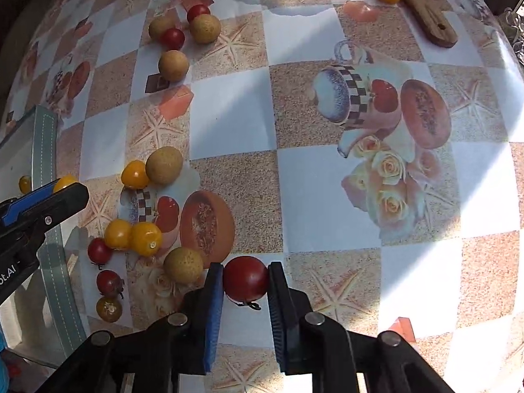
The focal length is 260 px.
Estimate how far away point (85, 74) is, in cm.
22.6
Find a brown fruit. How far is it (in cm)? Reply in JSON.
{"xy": [166, 162], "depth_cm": 15.9}
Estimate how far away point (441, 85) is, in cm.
13.0
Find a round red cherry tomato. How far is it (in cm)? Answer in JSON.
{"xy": [99, 252], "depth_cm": 17.8}
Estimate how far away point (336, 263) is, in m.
0.147
